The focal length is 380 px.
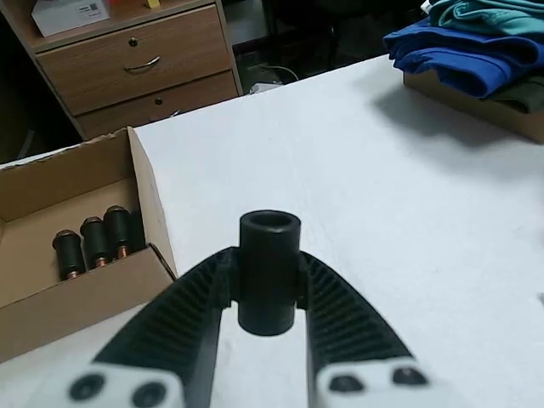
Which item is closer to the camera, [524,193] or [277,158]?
[524,193]

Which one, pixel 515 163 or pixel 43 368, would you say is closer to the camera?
pixel 43 368

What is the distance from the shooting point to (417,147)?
32.5cm

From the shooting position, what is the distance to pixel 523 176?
0.936ft

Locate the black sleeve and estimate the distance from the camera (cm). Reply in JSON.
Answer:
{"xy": [269, 256], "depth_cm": 12.3}

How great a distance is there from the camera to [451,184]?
29.2 cm

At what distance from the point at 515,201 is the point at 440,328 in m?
0.115

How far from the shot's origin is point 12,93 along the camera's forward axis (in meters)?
1.210

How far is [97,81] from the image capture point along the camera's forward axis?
0.982 meters

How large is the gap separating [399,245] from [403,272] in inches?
0.85

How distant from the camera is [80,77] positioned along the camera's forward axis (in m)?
0.967

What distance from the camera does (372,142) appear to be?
13.36 inches

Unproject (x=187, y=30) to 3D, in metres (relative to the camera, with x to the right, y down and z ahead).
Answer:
(-0.200, -0.417, 0.949)

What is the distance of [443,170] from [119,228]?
0.841ft

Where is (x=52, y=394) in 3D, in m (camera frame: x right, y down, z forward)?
(-0.039, 0.035, 0.070)

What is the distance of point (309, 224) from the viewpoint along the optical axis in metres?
0.291

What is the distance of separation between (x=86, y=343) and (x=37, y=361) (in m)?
0.033

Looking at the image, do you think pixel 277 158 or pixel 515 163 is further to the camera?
pixel 277 158
